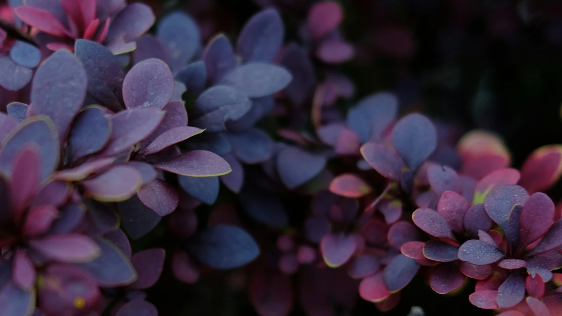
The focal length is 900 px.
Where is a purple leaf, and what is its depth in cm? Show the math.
Pixel: (59, 89)
Opposite edges: (61, 137), (63, 50)
Apparent span = √((63 − 61)² + (137 − 50)²) = 87 px
True span ≈ 1.9 cm
Distance = focal length × true span / apparent span = 900 × 1.9 / 87 = 19.7 cm
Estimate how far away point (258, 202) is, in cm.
28.5
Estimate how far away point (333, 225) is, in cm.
28.2
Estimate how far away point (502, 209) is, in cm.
23.1
